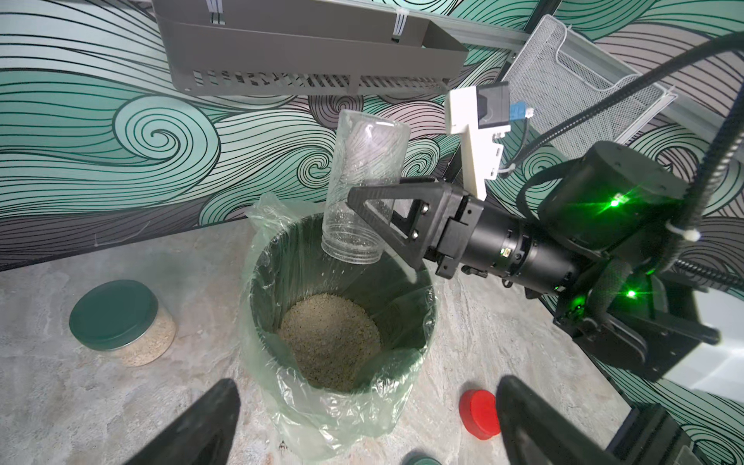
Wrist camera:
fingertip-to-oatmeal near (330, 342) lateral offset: 2.4 inches left
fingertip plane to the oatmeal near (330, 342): 9.8 inches
